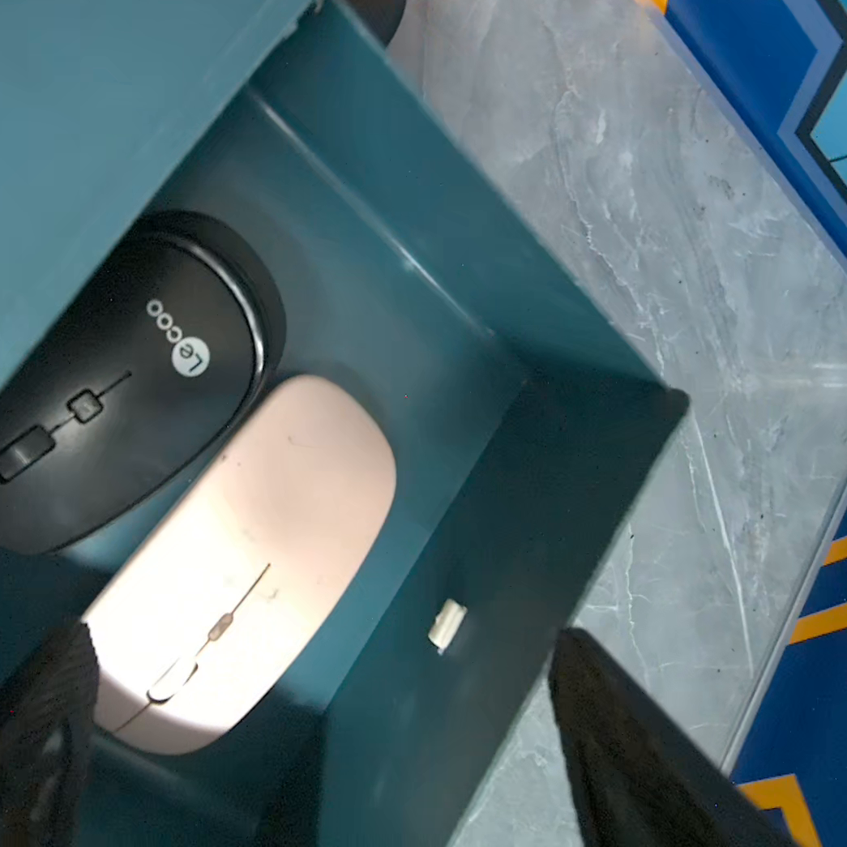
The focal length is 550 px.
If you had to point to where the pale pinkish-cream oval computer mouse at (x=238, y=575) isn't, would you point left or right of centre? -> Right
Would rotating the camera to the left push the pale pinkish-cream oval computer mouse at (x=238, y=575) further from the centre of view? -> No
